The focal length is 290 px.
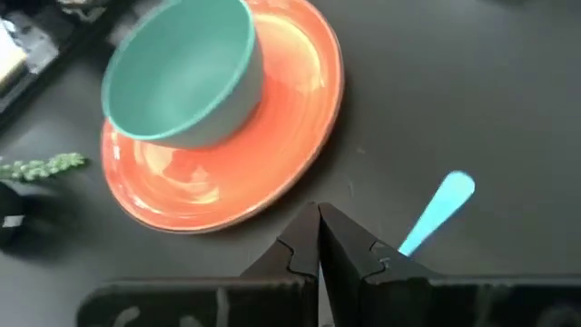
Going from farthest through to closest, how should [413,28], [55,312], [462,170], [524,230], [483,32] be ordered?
[55,312] > [413,28] > [483,32] > [462,170] > [524,230]

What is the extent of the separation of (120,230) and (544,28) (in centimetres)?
41.9

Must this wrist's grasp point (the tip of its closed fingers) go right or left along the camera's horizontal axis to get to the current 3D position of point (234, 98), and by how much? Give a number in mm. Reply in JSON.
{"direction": "left", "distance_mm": 55}

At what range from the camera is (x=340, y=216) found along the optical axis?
0.09m

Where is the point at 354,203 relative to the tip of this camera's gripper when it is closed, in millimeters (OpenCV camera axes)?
(38, 10, 121)

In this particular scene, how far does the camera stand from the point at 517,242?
185mm

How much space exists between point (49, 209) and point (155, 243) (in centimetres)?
17.9

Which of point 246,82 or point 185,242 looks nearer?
point 246,82

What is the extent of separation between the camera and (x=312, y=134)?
24.1cm

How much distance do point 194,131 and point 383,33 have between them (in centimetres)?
19.5

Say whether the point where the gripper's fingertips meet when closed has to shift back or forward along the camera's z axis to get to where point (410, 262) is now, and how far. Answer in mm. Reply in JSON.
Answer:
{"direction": "back", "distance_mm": 45}

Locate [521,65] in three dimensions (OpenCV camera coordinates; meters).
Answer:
(0.174, -0.076, 0.221)

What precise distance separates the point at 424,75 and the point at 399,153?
0.238 feet

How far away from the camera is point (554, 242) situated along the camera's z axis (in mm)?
179

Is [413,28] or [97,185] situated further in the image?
[97,185]

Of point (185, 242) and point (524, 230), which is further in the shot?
point (185, 242)

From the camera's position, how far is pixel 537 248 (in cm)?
18.1

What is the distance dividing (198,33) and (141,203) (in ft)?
0.57

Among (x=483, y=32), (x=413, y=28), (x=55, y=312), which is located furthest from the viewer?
(x=55, y=312)

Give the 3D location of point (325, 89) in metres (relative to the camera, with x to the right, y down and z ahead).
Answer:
(0.028, -0.066, 0.253)

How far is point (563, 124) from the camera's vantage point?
0.650 ft

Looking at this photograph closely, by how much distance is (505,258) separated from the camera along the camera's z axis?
185 mm

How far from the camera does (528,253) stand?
0.18m

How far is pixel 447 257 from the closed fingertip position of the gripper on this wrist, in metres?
0.13

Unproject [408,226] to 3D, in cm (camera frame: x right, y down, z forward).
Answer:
(8.4, 4.4, 21.1)

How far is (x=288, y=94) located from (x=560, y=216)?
0.720 ft

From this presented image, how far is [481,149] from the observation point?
0.21 metres
